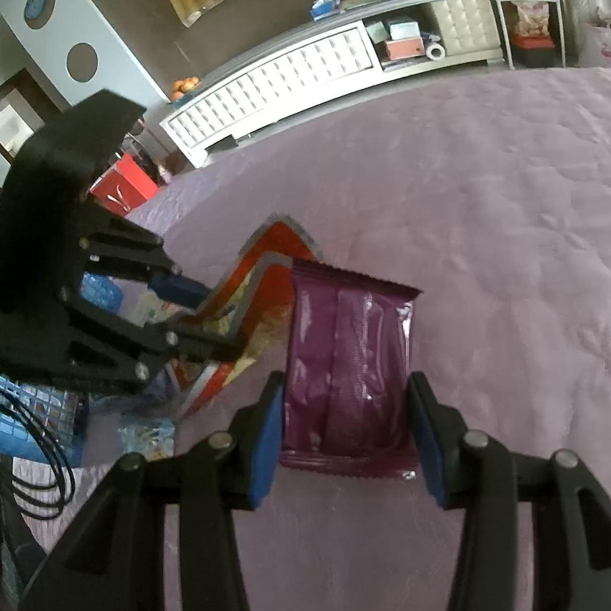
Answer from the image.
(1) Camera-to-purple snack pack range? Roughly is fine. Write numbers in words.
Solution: Ten centimetres.
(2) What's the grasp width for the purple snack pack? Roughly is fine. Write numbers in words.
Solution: Four centimetres.
